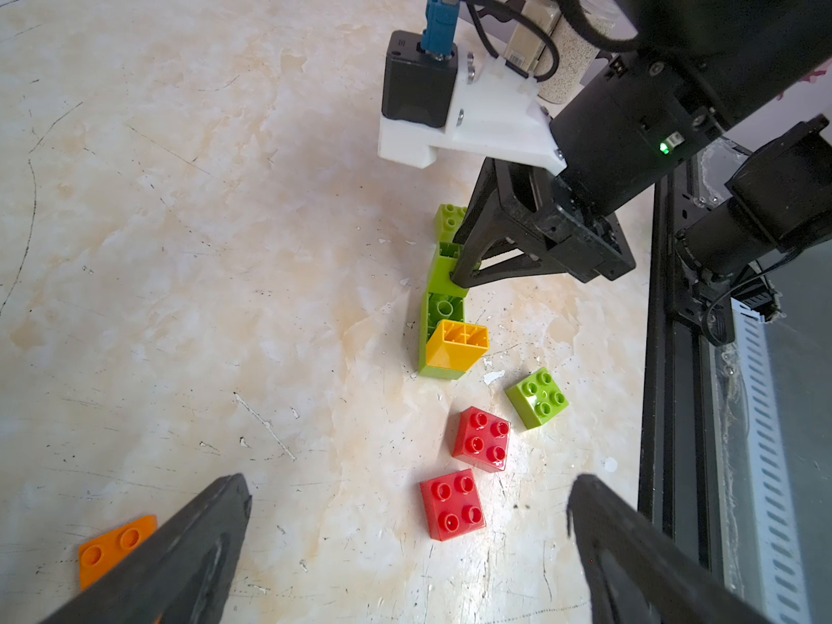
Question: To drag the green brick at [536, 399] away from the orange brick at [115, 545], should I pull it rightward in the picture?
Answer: yes

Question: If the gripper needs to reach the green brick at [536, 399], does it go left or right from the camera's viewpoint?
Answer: right

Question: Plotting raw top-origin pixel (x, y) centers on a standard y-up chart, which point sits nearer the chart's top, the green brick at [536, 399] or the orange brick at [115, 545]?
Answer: the orange brick

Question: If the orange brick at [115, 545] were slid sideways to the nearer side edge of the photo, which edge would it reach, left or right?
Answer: left

